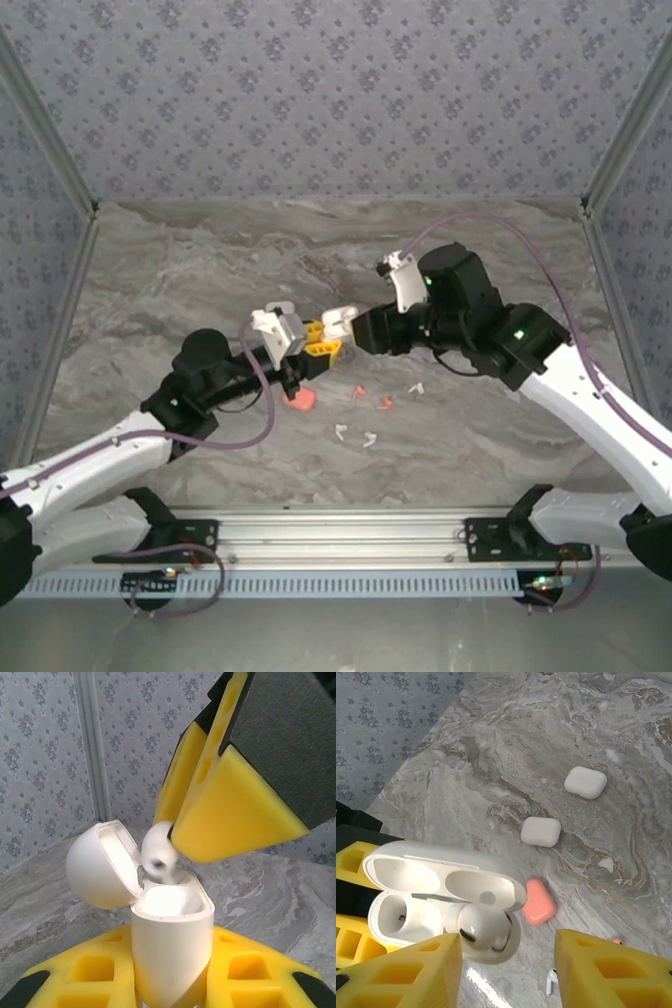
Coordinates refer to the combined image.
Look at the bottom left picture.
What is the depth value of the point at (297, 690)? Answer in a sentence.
It's about 2.9 in away.
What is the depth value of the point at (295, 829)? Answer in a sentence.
It's about 3.1 in away.
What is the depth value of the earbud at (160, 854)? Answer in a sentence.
It's about 3.7 in away.
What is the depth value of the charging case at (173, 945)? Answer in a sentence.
It's about 2.4 in away.
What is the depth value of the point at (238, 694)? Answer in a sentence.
It's about 3.2 in away.
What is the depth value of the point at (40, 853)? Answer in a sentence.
It's about 27.0 in away.
